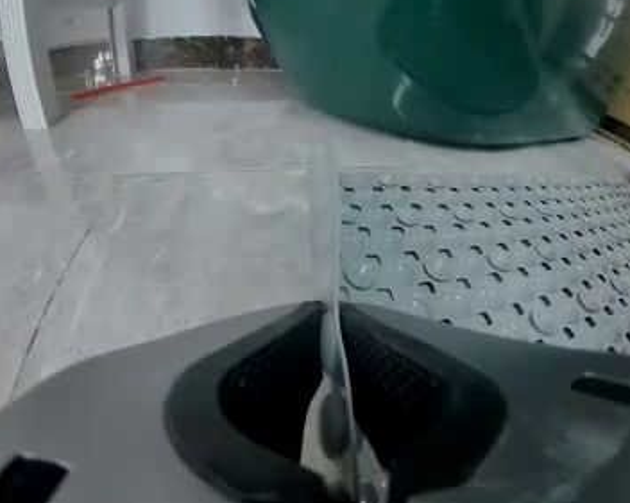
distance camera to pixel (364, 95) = 31 cm.
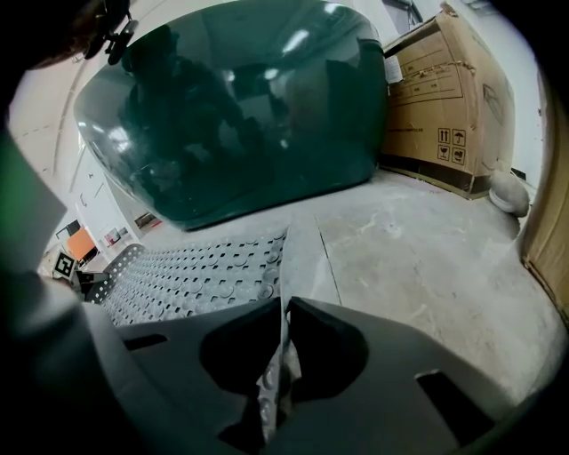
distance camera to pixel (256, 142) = 25 cm.
